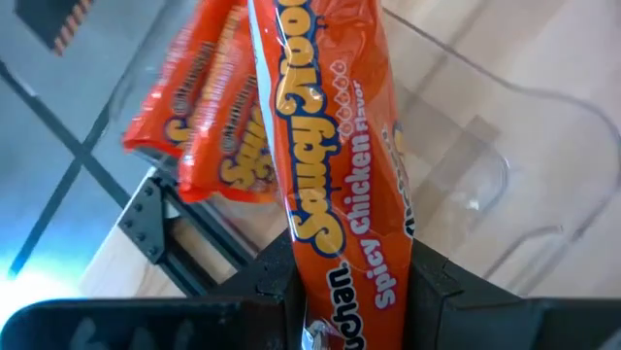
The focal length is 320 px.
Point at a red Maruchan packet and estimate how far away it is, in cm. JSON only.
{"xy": [225, 164], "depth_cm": 19.2}
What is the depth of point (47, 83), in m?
1.603
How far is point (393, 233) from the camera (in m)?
0.070
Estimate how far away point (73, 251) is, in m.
1.504
